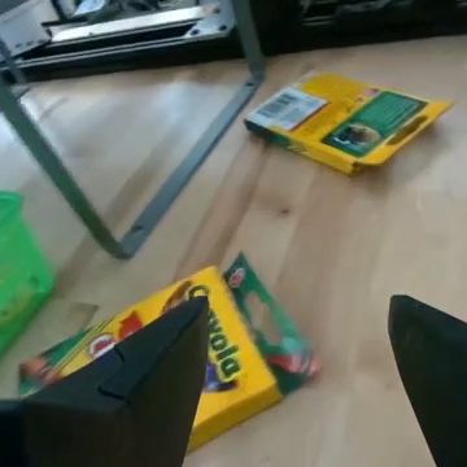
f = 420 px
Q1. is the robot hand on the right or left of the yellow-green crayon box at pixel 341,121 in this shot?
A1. left

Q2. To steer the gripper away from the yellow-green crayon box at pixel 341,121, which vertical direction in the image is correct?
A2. down

